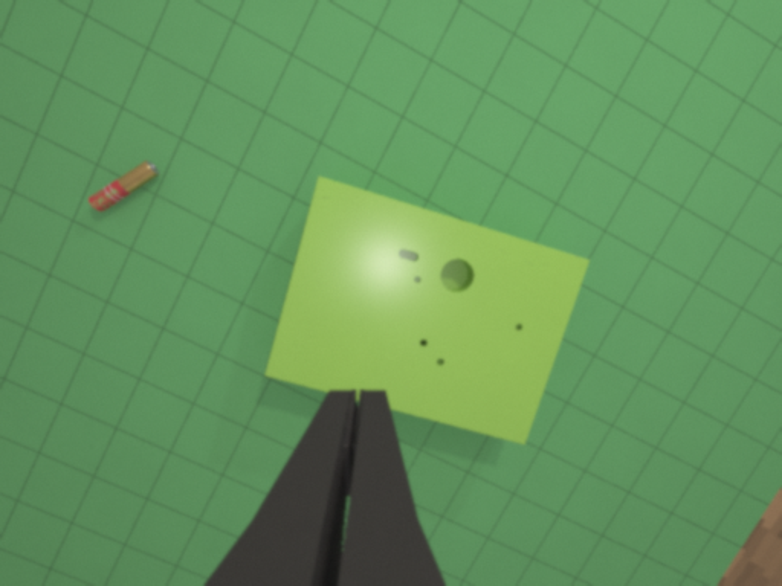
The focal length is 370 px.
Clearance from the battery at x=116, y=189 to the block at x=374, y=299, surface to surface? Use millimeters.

~102 mm

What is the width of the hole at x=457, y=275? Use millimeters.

~20 mm

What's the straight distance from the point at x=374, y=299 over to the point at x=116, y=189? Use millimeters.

~175 mm

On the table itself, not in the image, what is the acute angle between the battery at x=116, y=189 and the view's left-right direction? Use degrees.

~32°

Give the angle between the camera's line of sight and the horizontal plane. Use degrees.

~83°

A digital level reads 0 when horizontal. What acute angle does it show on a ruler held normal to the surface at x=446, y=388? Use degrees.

~90°

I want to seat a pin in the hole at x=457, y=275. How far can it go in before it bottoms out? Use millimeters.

~15 mm

